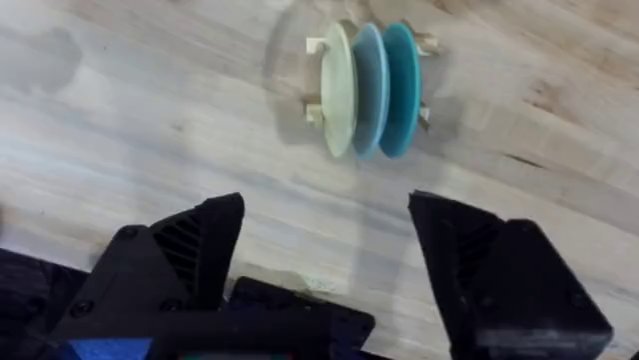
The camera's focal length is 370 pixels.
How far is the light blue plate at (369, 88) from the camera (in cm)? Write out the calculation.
True span: about 9.6 cm
Edges: (370, 153), (371, 24)
Apparent span = sqrt((371 - 370)^2 + (153 - 24)^2) = 129 px
Depth = focal length * true span / apparent span = 370 * 9.6 / 129 = 27.5 cm
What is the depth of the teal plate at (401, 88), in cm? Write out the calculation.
True span: about 9.8 cm
Edges: (399, 155), (403, 24)
Apparent span = sqrt((403 - 399)^2 + (155 - 24)^2) = 131 px
Depth = focal length * true span / apparent span = 370 * 9.8 / 131 = 27.7 cm
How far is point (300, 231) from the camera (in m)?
0.454
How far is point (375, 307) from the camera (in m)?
0.507
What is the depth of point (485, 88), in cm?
38.1
